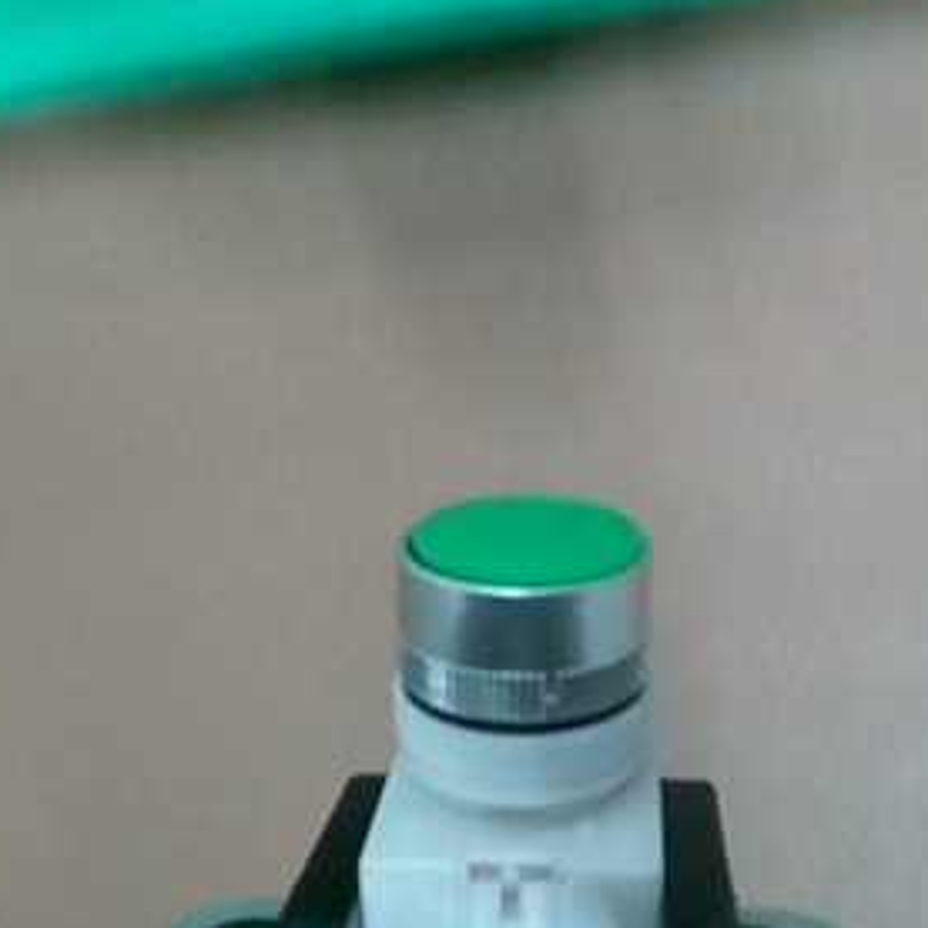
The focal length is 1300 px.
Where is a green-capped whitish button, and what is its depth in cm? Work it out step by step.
Pixel: (527, 537)
Endpoints: (410, 541), (644, 541)
Apparent span = 644 − 410 = 234 px
Actual span ≈ 2.3 cm
Distance = focal length × actual span ÷ apparent span = 1300 × 2.3 ÷ 234 = 12.8 cm
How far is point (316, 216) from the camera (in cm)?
27.2
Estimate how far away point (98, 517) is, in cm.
29.0
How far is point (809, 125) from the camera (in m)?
0.259
